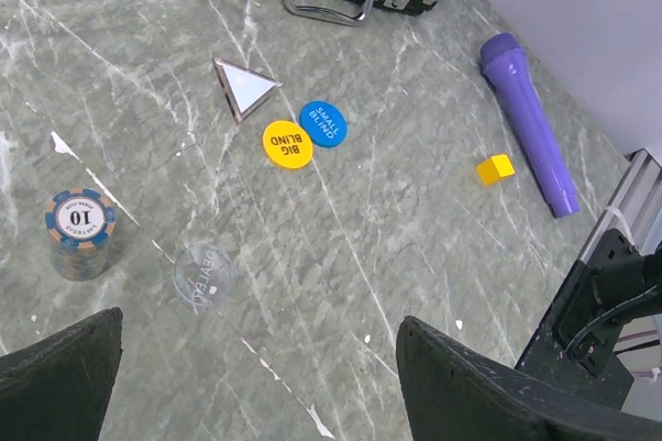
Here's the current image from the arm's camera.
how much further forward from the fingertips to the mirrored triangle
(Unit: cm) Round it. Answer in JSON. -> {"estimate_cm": 33}
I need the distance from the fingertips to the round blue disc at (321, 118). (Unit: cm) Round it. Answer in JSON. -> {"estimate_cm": 36}
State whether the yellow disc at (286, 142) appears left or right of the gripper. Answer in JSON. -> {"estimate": "right"}
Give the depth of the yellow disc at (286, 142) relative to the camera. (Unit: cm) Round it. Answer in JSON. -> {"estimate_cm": 44}
